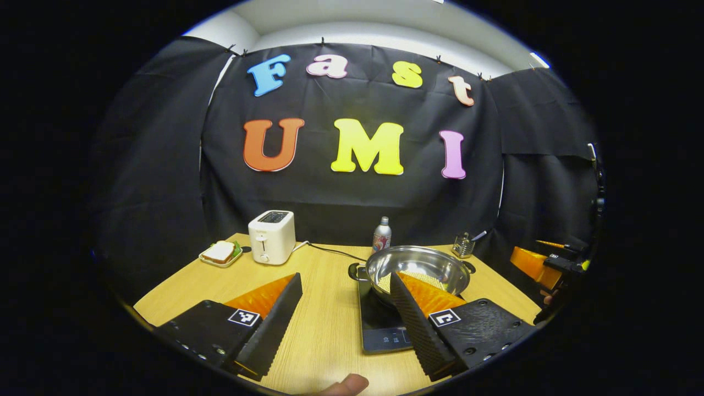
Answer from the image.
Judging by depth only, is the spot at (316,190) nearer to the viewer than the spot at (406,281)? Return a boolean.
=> false
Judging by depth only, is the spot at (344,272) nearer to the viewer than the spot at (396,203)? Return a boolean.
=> true
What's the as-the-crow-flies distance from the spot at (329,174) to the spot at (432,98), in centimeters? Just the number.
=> 77.5
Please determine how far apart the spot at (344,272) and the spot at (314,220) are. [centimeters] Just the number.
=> 36.8
